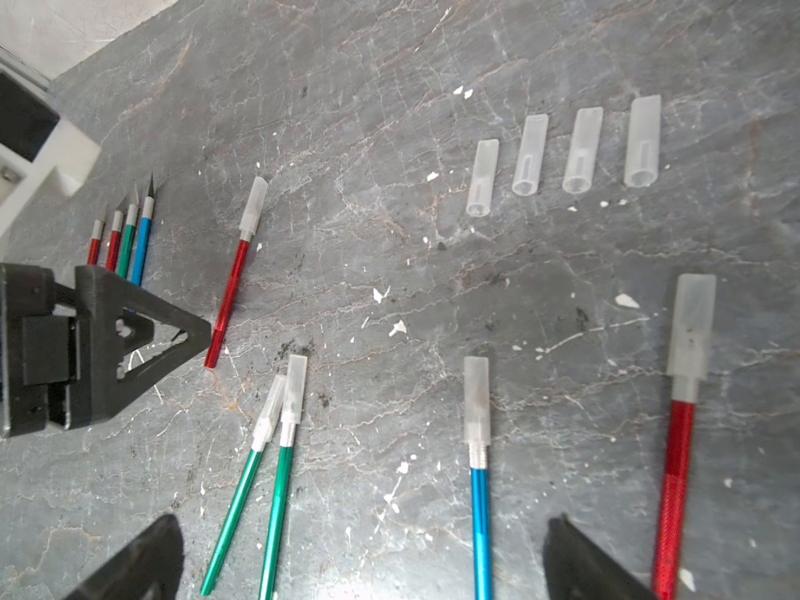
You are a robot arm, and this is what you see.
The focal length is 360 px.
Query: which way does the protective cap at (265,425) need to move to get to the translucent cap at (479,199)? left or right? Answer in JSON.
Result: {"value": "right"}
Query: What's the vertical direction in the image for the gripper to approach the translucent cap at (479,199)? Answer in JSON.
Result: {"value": "up"}
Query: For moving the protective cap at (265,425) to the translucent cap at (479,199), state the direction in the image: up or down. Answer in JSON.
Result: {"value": "up"}
